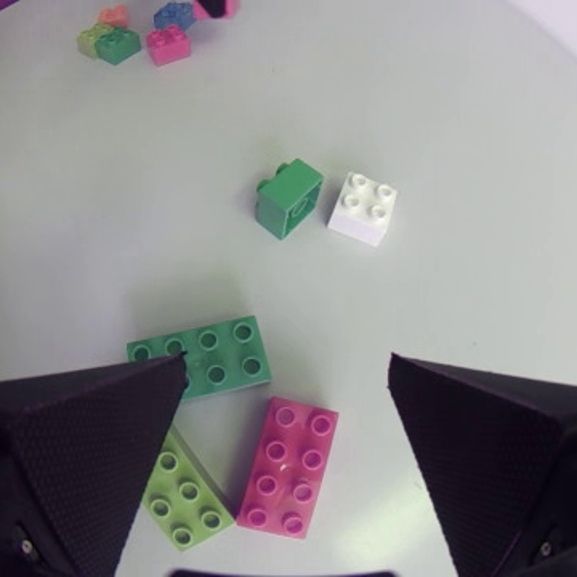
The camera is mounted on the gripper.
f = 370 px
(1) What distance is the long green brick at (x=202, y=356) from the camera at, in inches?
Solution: 6.2 inches
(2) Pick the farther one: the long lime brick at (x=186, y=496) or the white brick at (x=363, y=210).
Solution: the white brick
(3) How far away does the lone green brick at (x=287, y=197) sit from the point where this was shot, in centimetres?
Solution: 18.2 centimetres
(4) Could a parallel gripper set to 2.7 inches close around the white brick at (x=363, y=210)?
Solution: yes
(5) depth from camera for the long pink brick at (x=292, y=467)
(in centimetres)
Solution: 14.2 centimetres
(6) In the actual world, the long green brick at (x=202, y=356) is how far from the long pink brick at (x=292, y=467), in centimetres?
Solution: 6.3 centimetres
